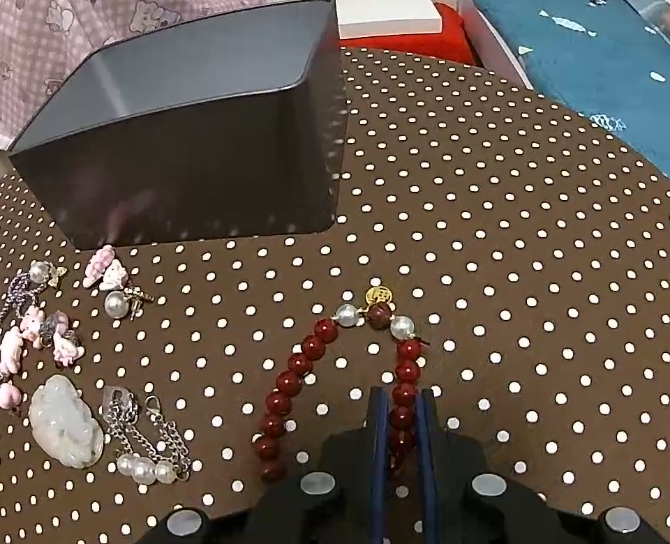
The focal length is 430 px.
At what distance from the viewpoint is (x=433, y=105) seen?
221 mm

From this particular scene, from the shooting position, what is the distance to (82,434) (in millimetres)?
133

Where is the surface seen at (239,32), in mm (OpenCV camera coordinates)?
(-52, -121, 191)

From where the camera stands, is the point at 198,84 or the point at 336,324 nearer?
the point at 336,324

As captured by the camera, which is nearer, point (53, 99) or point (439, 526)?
point (439, 526)

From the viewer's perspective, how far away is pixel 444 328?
0.472ft

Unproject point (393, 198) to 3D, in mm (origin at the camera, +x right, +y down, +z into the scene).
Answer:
(25, -32, 184)

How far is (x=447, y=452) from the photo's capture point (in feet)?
0.280

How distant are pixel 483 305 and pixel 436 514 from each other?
9.1cm

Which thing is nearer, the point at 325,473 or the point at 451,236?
the point at 325,473

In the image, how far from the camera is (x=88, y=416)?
0.140 m

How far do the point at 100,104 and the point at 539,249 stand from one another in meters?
0.239

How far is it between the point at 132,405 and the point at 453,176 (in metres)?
0.164

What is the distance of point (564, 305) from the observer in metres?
0.141

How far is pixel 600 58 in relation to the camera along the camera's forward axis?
758 millimetres

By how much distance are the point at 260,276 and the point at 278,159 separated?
0.048 m

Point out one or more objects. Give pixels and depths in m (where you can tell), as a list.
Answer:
- dark grey box (190, 141): 0.141 m
- red bead bracelet (288, 385)
- pale jade pendant (65, 423): 0.136 m

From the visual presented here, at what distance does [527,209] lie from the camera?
169 millimetres
